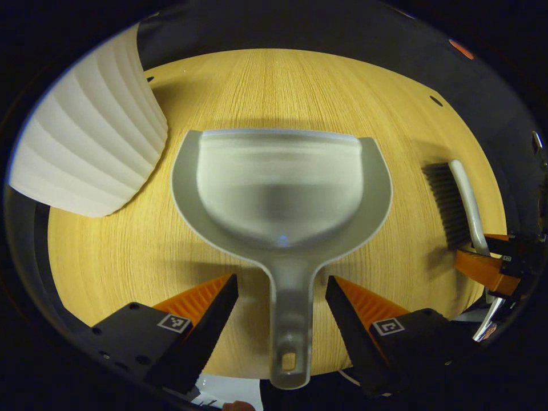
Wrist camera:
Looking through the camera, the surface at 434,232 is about 13cm away.
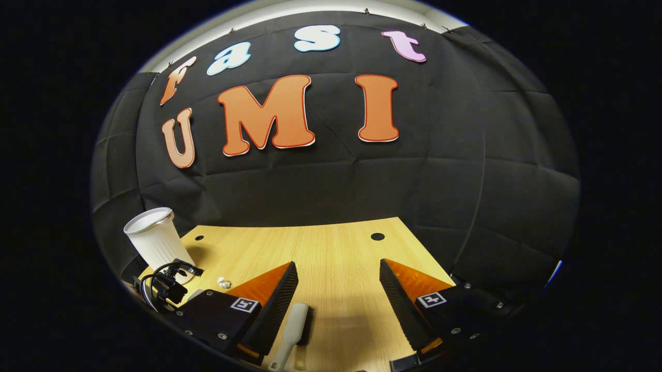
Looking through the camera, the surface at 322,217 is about 67cm away.
